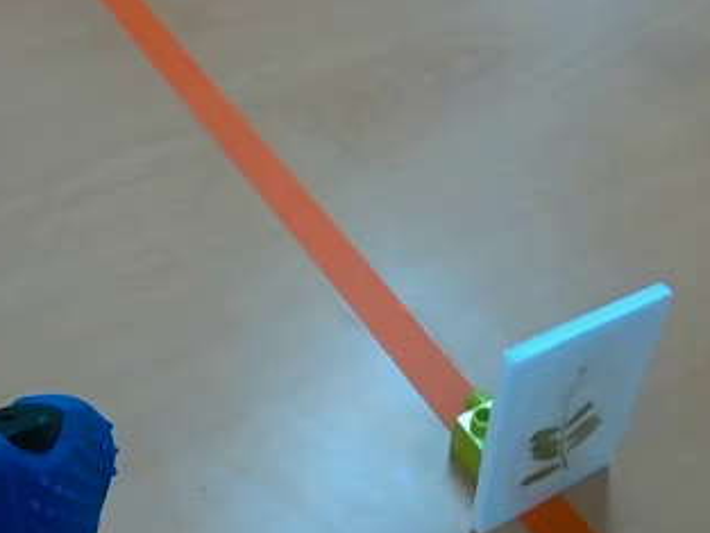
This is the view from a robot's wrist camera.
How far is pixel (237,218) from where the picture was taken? Approximately 393 mm
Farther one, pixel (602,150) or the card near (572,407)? Pixel (602,150)
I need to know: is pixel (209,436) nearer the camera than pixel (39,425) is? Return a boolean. False
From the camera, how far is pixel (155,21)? Approximately 482 mm
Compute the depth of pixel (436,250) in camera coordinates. Approximately 383 mm
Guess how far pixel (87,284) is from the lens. Approximately 367 mm
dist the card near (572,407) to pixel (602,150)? Approximately 184 mm
